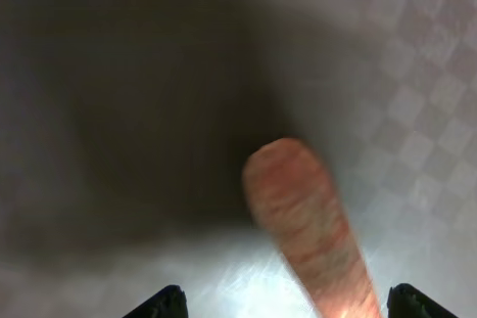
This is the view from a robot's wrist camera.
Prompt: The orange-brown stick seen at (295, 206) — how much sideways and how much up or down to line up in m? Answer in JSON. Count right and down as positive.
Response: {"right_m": 0.004, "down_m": -0.024}

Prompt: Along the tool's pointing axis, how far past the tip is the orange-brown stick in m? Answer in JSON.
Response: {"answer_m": 0.014}

